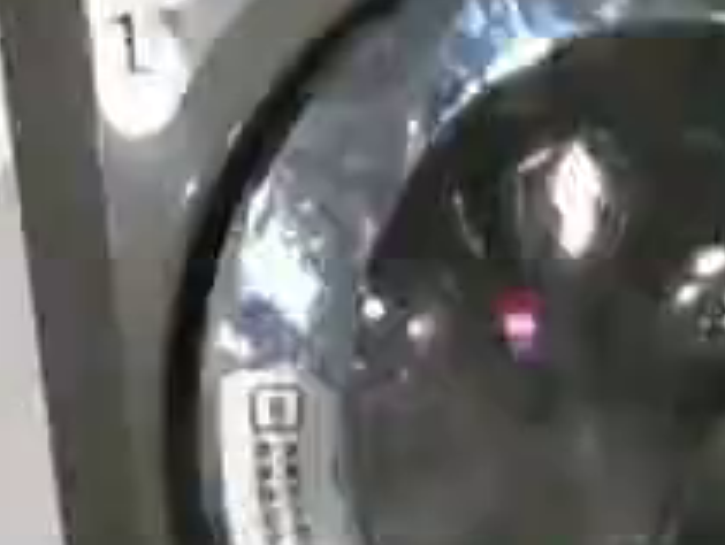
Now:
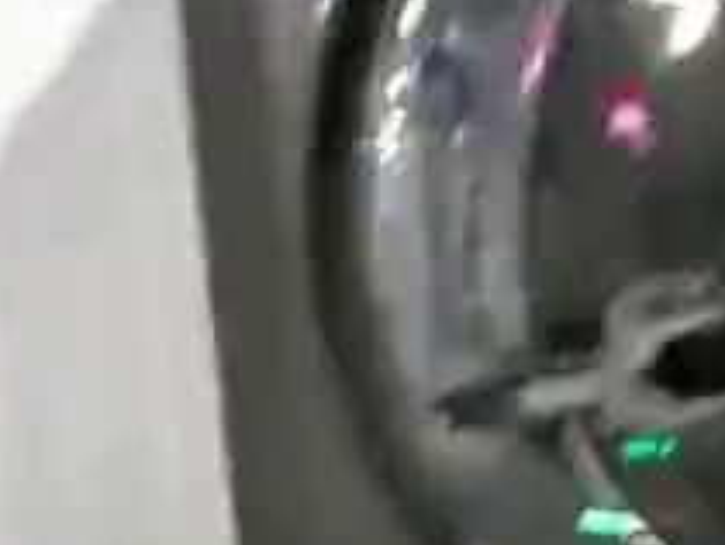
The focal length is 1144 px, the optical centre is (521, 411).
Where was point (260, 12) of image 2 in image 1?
[111, 250]
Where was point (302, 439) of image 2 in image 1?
out of view
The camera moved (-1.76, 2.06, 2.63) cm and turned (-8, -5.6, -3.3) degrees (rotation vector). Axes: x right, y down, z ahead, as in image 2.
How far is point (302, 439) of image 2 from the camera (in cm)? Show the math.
In image 1: out of view, so can't triangulate
Depth ~ 58.4 cm
